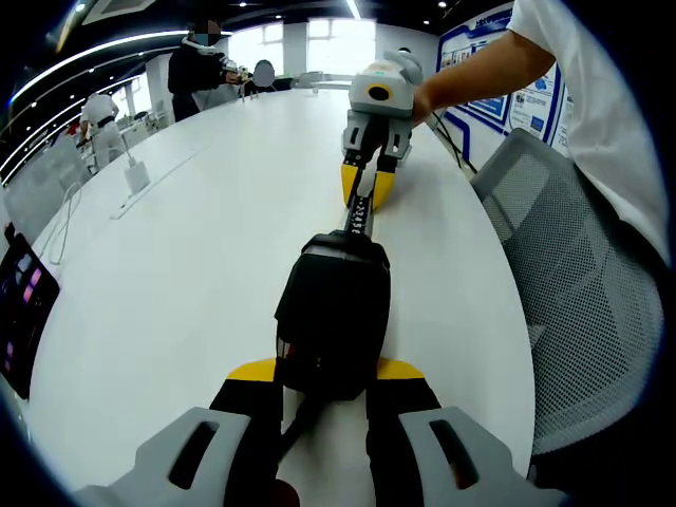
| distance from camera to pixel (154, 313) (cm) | 15.5 |
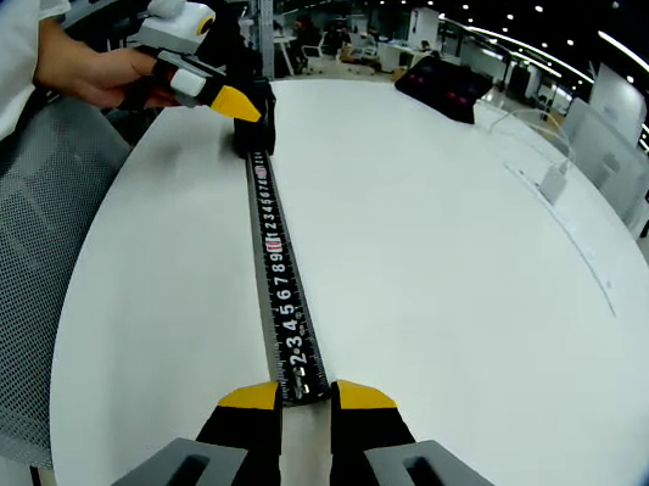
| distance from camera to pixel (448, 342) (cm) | 14.3 |
